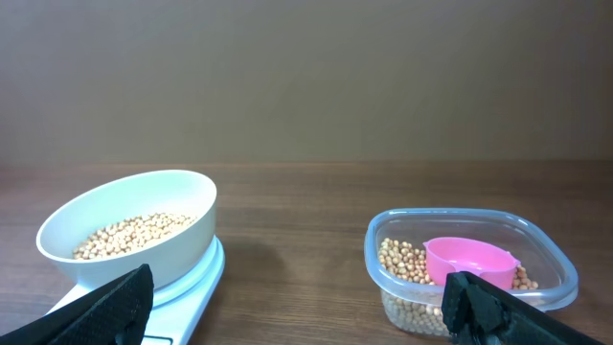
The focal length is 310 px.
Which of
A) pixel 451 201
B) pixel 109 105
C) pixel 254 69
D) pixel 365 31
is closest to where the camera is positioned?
pixel 451 201

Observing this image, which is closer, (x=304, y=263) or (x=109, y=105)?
(x=304, y=263)

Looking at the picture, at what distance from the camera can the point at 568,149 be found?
1.838ft

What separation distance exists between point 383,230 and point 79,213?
1.085 ft

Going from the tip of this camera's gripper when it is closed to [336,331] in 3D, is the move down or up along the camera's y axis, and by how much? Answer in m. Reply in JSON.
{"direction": "down", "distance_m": 0.113}

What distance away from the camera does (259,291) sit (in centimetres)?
33.7

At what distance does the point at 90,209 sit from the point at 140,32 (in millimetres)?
382

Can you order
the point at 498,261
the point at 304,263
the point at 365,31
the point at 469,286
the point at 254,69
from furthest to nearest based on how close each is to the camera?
the point at 254,69 > the point at 365,31 > the point at 304,263 > the point at 498,261 > the point at 469,286

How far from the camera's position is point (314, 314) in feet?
1.00

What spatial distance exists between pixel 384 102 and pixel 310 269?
350 millimetres

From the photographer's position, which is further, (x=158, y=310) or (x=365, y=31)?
(x=365, y=31)

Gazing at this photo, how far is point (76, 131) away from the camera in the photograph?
0.69 metres

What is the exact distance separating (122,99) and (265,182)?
358 millimetres

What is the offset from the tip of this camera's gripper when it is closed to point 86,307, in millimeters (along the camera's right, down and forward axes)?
(-47, -5, -27)

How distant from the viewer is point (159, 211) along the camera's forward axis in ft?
1.31

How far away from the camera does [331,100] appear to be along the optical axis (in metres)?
0.58

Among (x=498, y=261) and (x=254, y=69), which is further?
(x=254, y=69)

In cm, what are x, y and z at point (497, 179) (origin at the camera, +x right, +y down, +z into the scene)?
(32.7, 1.3, 51.9)

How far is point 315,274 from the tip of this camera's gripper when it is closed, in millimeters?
273

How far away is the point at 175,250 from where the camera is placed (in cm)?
27.5

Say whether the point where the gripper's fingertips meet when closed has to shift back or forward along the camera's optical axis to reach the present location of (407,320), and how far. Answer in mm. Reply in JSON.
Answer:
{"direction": "forward", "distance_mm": 173}

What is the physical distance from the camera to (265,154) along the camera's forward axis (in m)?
0.65

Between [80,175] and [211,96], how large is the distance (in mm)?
345

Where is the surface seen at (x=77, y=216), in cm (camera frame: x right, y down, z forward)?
(-24.7, 4.8, 33.6)

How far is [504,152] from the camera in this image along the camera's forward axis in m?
0.58

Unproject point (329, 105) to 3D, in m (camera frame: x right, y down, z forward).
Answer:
(0.050, -0.125, 0.589)

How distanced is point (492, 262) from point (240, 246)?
0.941ft
